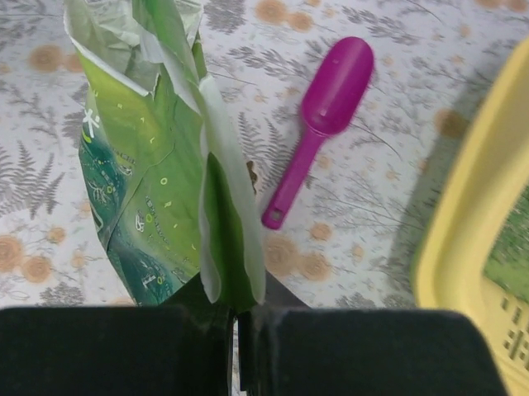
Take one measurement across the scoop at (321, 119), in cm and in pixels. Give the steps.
True size ≈ 22.7 cm
Edge pixels: (271, 228), (360, 38)
Apparent size = √((360 − 271)² + (228 − 38)²) = 210 px
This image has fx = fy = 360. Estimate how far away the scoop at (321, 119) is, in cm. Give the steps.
Distance from the camera = focal length × true size ÷ apparent size = 360 × 22.7 ÷ 210 = 38.9 cm
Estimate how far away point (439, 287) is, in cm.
29.1
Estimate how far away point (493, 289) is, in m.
0.292
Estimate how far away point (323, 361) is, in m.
0.031
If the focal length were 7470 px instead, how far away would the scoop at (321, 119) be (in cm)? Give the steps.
Distance from the camera = focal length × true size ÷ apparent size = 7470 × 22.7 ÷ 210 = 807.5 cm
